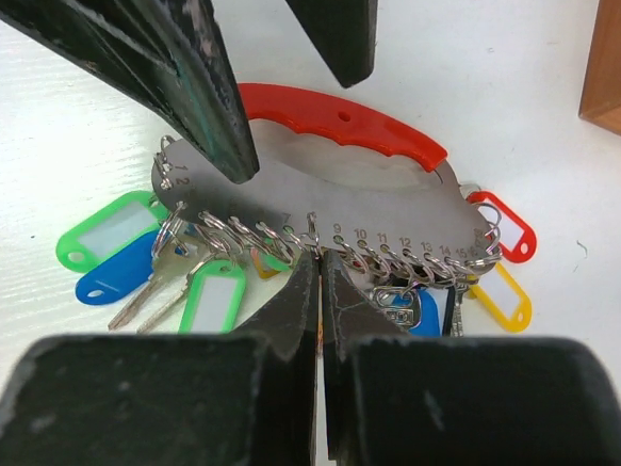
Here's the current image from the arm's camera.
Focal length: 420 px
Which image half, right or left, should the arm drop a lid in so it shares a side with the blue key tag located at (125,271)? left
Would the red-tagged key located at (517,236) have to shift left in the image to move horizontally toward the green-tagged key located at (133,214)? yes
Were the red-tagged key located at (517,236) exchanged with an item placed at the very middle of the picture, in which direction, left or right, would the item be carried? right
